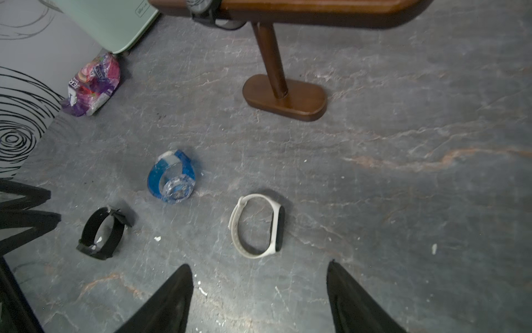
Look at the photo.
end-effector offset to the dark brown wooden stand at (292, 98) = Right by 4.1 cm; up by 5.1 cm; forward by 19.9 cm
measured fingertip distance to the black watch at (202, 14) = 18.3 cm
